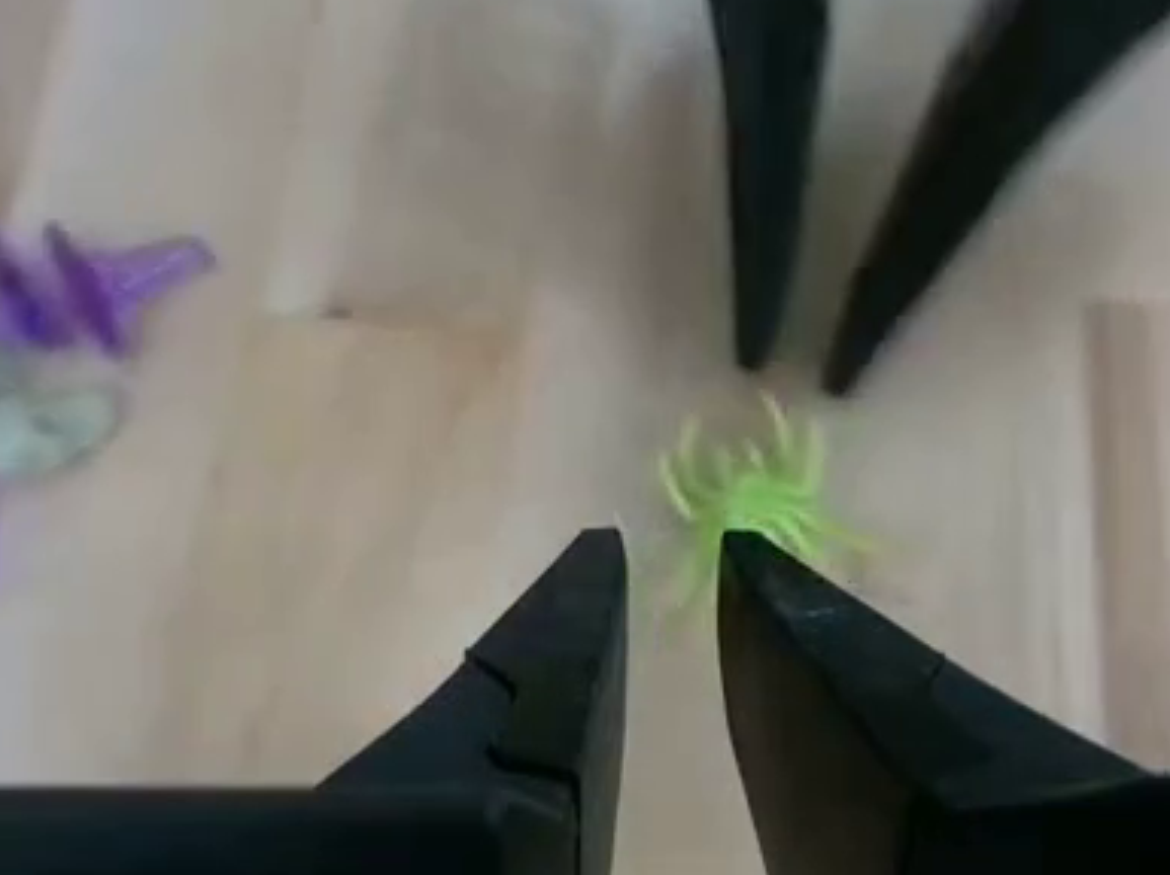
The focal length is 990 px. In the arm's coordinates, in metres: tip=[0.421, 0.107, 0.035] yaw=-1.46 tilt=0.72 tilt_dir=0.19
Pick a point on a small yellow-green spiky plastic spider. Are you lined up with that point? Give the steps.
Small yellow-green spiky plastic spider: at (743, 487)
Spot straight below the gripper: (688, 631)
Error right in the picture ≈ 0.008 m
Error up in the picture ≈ 0.021 m
Picture right, in the arm's axes = (cos(yaw), sin(yaw)) = (cos(-1.46), sin(-1.46)) = (0.111, -0.994)
Picture up, in the arm's axes = (-sin(yaw), cos(yaw)) = (0.994, 0.111)
Move = error right · picture right + error up · picture up = 0.008 · (0.111, -0.994) + 0.021 · (0.994, 0.111) = (0.022, -0.006) m
Target = tip + move = (0.421, 0.107) + (0.022, -0.006) = (0.443, 0.101) m
Distance to move = √(0.022² + (-0.006)²) = 0.023 m
Lined up (within 0.02 m)? 0.023 ≥ 0.02, so no
